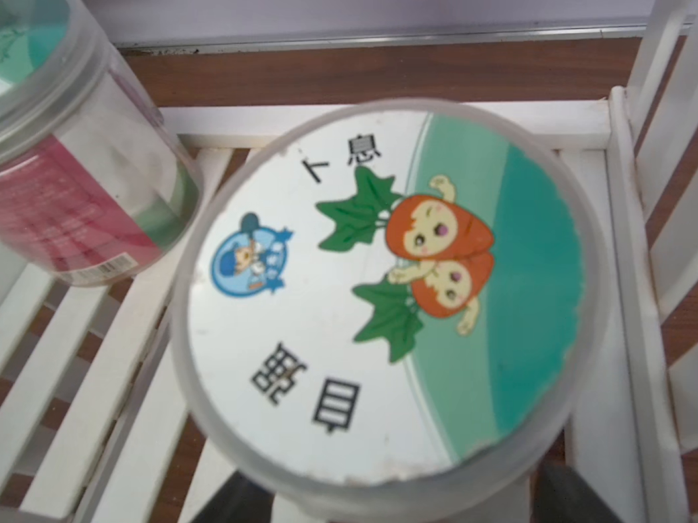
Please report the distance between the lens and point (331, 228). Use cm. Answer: approximately 10.5 cm
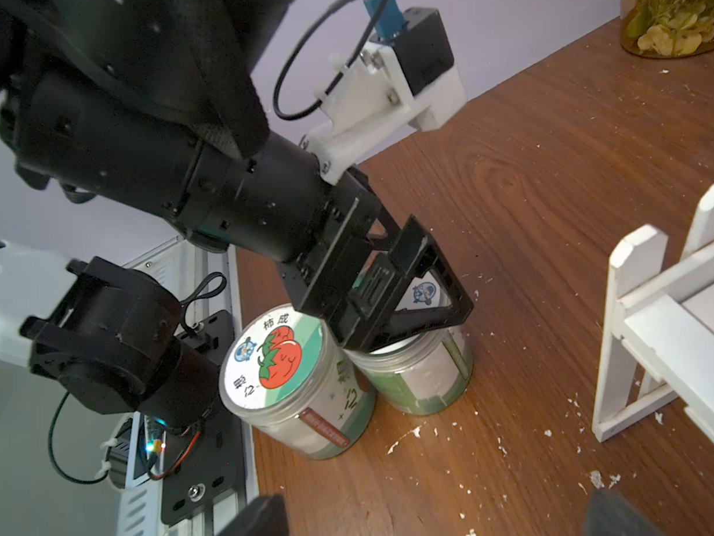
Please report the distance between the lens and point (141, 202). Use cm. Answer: approximately 18.2 cm
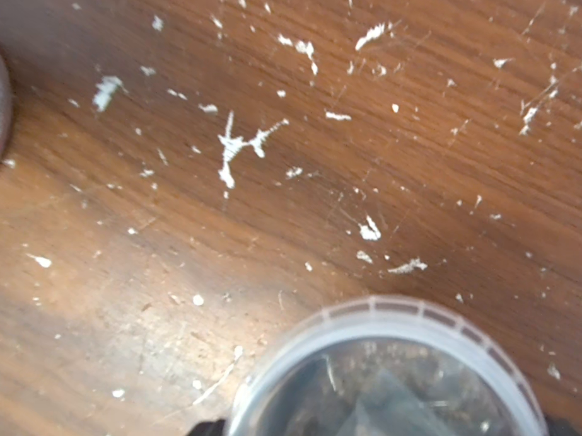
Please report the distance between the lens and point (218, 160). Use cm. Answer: approximately 17.8 cm
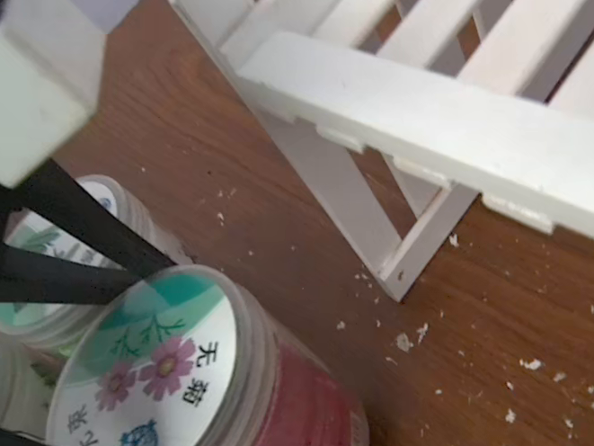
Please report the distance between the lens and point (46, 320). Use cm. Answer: approximately 29.5 cm
